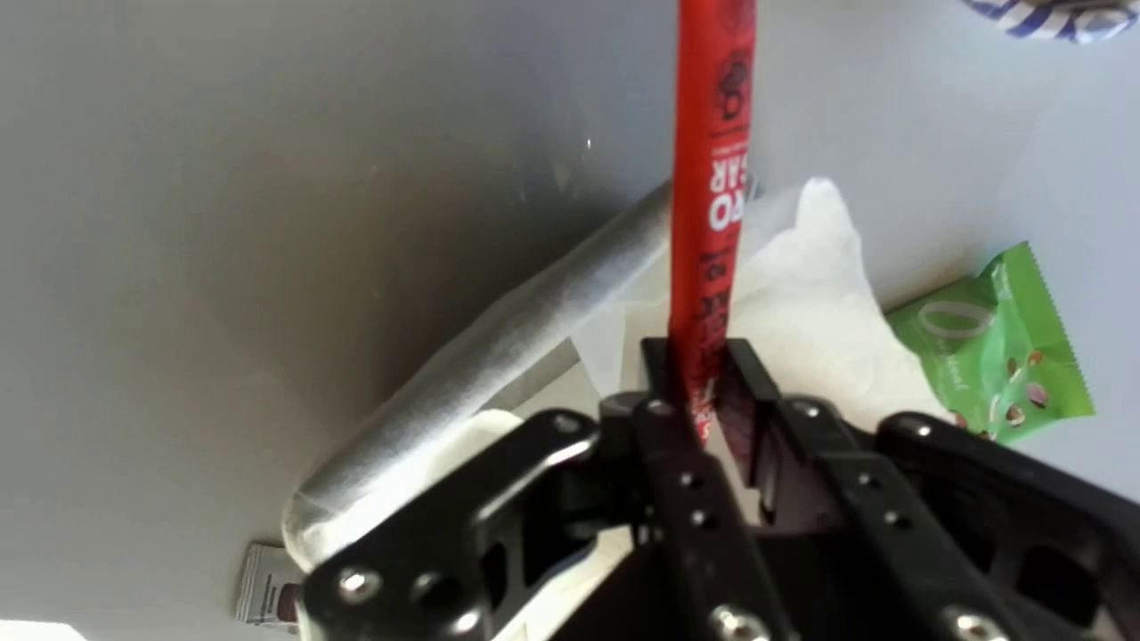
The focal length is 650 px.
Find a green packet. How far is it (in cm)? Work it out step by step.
Position in the image: (997, 343)
Opposite edges: (957, 280), (1029, 432)
Apparent size = √((1029 - 957)² + (432 - 280)²) = 168 px
True size ≈ 7.9 cm
Distance = focal length · true size / apparent size = 650 · 7.9 / 168 = 30.6 cm
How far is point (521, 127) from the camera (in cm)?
26.7
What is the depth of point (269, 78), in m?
0.25
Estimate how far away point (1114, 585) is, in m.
0.09
